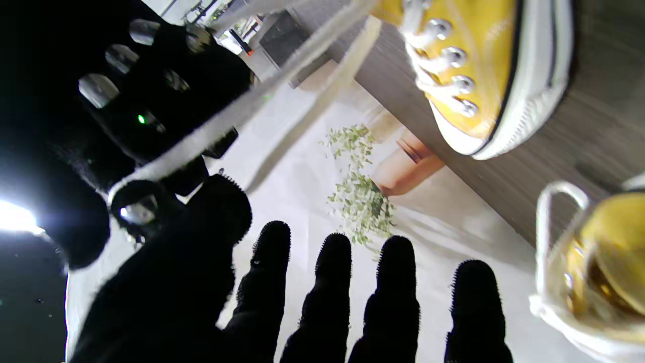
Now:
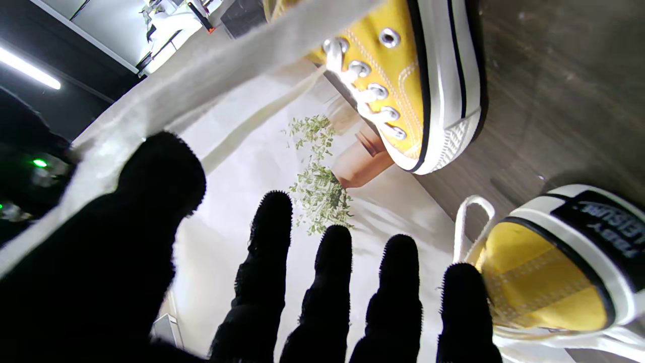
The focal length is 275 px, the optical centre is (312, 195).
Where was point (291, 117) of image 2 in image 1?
[328, 128]
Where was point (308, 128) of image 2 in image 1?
[346, 138]
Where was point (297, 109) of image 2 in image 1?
[334, 119]
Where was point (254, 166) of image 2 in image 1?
[292, 178]
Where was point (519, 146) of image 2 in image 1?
[623, 110]
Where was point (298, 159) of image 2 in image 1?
[336, 169]
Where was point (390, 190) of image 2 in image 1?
[437, 197]
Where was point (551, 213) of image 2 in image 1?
out of view
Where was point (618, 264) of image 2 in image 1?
out of view
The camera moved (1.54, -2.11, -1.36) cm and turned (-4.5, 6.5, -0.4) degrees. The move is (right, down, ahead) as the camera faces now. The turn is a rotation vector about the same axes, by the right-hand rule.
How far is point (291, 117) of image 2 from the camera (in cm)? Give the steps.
In image 1: (328, 128)
Lens distortion: small
Corrected for the turn = (328, 128) rotated by (4.5, -6.5, 0.4) degrees = (297, 105)
Parallax in y = 105 - 117 = -12 px
Pixels from centre = 105 - 195 = -90 px
Depth = (focal length * move down - pixels from centre * move ahead) / parallax = (275 * (-2.11) - (-90) * (-1.36)) / (-12) = (-580.25 - 122.4) / (-12) = -702.65 / (-12) = 58.6 cm
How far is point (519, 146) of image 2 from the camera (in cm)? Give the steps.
In image 1: (623, 110)
Lens distortion: too large to triangulate
Depth by eye ≈ 14.6 cm
